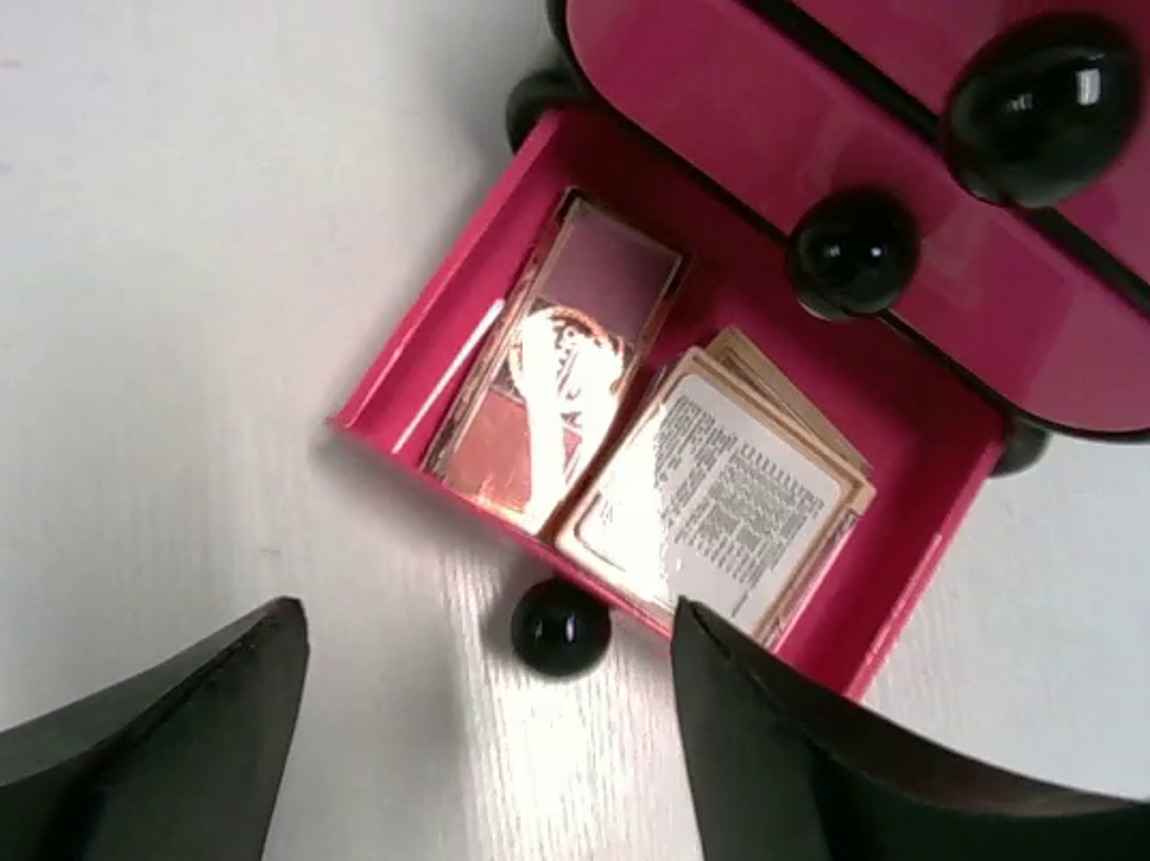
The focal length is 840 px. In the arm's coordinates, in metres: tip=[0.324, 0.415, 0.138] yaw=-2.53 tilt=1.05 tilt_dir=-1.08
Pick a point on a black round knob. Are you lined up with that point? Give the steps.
Black round knob: pixel (1043, 106)
Where the gripper would land if lowered vertically: (424, 635)
Gap right in the image ~ 0.080 m
Gap up in the image ~ 0.082 m
Image right, in the arm's axes = (cos(yaw), sin(yaw)) = (cos(-2.53), sin(-2.53)) = (-0.819, -0.574)
Image up, in the arm's axes = (-sin(yaw), cos(yaw)) = (0.574, -0.819)
Move = gap right * image right + gap up * image up = 0.080 * (-0.819, -0.574) + 0.082 * (0.574, -0.819) = (-0.018, -0.113) m
New position = tip + move = (0.324, 0.415) + (-0.018, -0.113) = (0.306, 0.302) m
Distance to move = sqrt((-0.018)**2 + (-0.113)**2) = 0.114 m
Lined up (within 0.02 m)? 0.114 >= 0.02, so no
